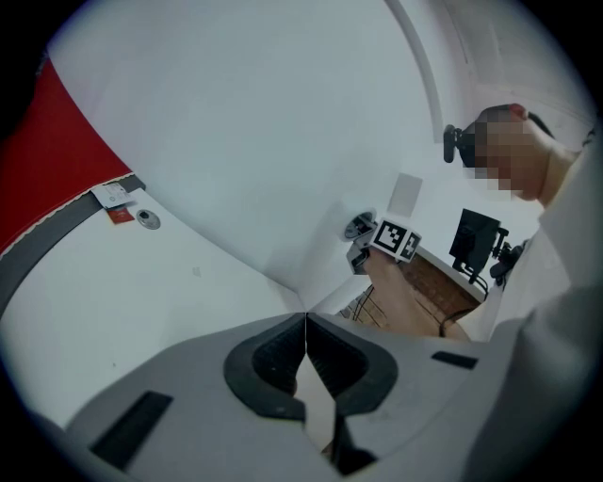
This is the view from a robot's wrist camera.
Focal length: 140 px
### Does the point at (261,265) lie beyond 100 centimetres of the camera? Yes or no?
No.

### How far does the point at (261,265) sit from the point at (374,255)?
About 48.8 centimetres.

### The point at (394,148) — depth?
It's 57.5 centimetres away.

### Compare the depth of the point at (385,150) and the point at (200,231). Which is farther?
The point at (385,150) is the farther one.

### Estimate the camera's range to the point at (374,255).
It's 30.6 centimetres away.

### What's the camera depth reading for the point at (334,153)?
The depth is 49.9 centimetres.

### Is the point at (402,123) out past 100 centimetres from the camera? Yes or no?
No.

